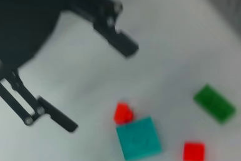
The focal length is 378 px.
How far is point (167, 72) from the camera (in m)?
0.335
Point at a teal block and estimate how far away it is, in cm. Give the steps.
Pixel: (138, 139)
Opposite edges: (120, 145), (157, 133)
Size in pixels = sqrt((157 - 120)^2 + (145 - 133)^2) = 39 px
Physical size ≈ 3.2 cm
Depth = focal length * physical size / size in pixels = 378 * 3.2 / 39 = 31.0 cm
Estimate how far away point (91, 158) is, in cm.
33.4
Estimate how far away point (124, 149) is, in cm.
31.9
